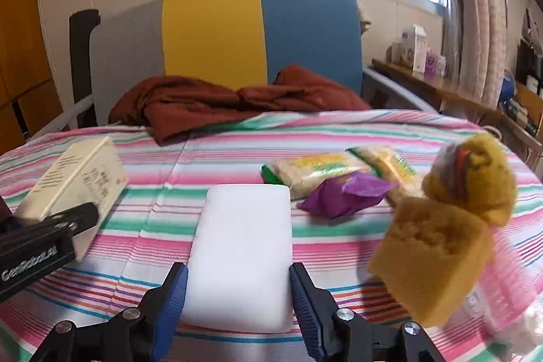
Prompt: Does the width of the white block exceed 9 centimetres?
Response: no

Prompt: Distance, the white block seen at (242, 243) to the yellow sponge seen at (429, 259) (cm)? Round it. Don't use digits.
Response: ten centimetres

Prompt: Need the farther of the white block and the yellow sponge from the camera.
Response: the white block

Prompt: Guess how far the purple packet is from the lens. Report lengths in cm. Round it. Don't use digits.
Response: sixteen centimetres

